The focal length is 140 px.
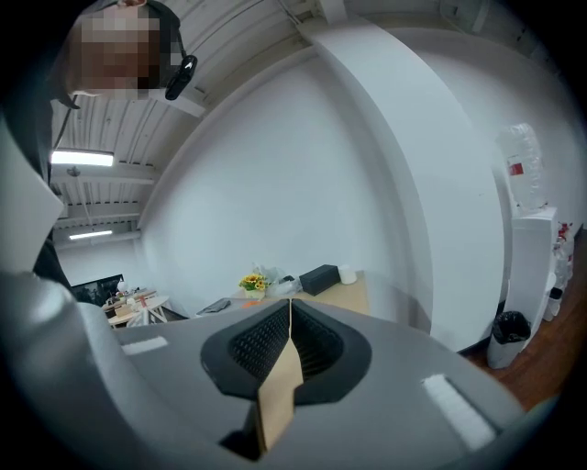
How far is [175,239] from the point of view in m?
1.398

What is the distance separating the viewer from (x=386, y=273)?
0.756m

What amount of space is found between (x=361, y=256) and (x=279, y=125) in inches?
41.76

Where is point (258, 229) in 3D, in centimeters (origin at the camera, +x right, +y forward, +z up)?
(-26.7, 100.8, 2.1)

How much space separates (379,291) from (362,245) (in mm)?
336

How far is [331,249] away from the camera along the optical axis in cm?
85.9

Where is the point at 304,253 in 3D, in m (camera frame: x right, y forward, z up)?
(0.072, 0.920, -0.141)

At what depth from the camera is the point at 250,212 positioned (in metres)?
1.006

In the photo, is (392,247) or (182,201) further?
(182,201)

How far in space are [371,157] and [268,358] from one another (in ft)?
3.173

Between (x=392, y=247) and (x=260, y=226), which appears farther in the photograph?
(x=260, y=226)

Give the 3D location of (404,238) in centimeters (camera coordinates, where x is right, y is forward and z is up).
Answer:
(65.7, 69.4, -3.2)

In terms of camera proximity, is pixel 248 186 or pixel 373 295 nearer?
pixel 373 295

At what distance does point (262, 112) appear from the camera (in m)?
0.864

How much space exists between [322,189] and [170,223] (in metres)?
1.835

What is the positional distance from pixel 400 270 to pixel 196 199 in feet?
5.807

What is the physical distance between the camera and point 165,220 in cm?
143.7

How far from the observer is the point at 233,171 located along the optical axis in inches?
39.61

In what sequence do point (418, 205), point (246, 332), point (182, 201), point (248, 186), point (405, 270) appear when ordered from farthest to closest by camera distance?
point (182, 201), point (248, 186), point (405, 270), point (418, 205), point (246, 332)

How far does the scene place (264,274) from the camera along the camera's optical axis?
0.987 m

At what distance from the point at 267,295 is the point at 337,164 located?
3.060ft

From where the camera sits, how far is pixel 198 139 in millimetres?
1078

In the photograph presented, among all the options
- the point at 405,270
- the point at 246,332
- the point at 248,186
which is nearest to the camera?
the point at 246,332
